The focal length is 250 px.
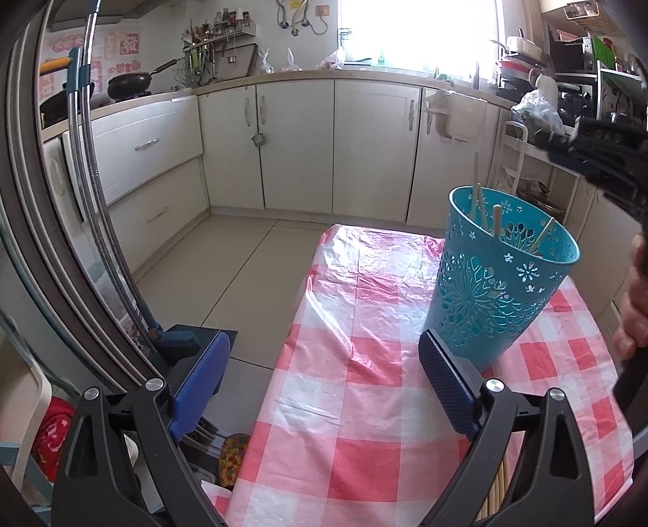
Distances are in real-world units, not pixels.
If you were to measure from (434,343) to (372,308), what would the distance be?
0.20 m

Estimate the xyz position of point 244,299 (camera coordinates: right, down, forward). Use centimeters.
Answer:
(-29.3, 13.4, 89.1)

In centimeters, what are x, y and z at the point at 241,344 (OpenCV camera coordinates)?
(-26.0, 25.6, 73.9)

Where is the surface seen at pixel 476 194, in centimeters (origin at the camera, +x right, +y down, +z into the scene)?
(14.0, -6.3, 19.5)

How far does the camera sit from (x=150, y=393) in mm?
60

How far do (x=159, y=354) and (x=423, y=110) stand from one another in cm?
122.7

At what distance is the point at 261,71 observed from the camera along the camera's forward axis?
1.00 meters

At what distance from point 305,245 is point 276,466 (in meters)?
1.05

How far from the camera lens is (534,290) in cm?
13.0

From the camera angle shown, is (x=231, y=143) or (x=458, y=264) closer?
(x=458, y=264)

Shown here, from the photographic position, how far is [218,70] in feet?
3.88

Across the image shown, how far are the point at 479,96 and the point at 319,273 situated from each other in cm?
105.7

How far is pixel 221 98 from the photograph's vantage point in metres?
0.97

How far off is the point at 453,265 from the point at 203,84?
1.84 m

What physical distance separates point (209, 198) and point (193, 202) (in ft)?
0.45

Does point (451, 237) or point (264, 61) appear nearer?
point (451, 237)

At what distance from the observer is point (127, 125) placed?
0.63 meters

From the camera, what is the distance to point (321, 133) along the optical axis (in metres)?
1.02

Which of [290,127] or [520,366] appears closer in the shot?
[520,366]

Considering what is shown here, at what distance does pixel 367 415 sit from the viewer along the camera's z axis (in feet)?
0.62

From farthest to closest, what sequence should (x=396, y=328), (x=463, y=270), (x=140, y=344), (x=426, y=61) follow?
(x=426, y=61) → (x=140, y=344) → (x=396, y=328) → (x=463, y=270)

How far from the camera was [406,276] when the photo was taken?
0.34 metres

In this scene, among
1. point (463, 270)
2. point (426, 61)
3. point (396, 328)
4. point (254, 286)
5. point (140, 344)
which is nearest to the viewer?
point (463, 270)
